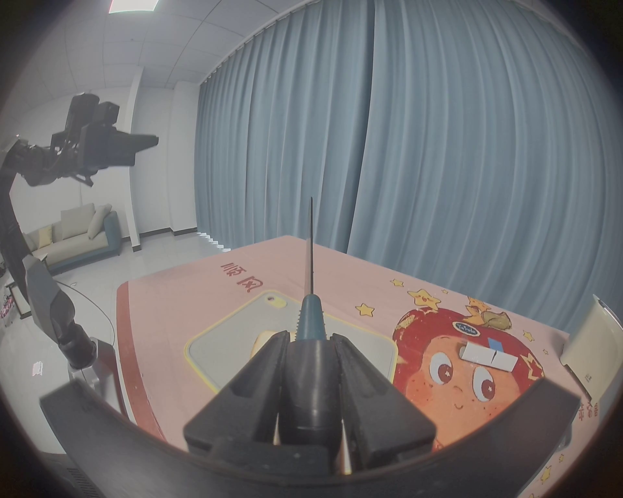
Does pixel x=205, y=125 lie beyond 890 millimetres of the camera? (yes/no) yes
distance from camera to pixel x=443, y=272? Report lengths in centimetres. around 77 centimetres
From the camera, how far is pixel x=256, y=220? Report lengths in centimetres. around 164 centimetres
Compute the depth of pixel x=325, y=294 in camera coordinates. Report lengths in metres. around 0.34 metres
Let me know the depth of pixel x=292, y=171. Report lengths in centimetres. around 125 centimetres
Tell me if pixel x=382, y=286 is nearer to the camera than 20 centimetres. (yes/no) no
